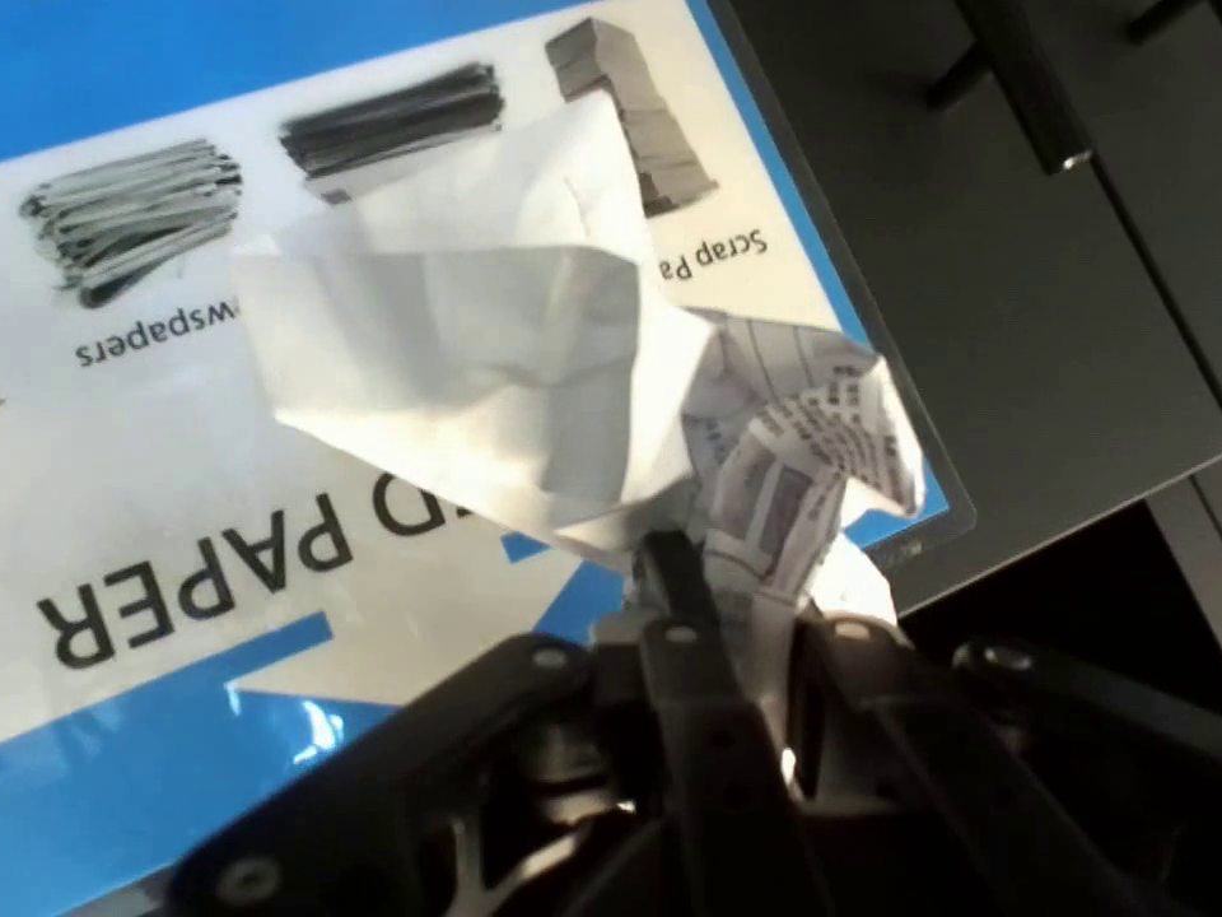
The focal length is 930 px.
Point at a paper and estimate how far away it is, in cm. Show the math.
Position in the image: (474, 341)
Endpoints: (333, 207), (923, 480)
Size in the image = √((923 − 333)² + (480 − 207)²) = 650 px
True size ≈ 10.3 cm
Depth = focal length × true size ÷ size in the image = 930 × 10.3 ÷ 650 = 14.7 cm
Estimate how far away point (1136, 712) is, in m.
0.109
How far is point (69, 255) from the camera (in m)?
0.227
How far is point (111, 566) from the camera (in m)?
0.214
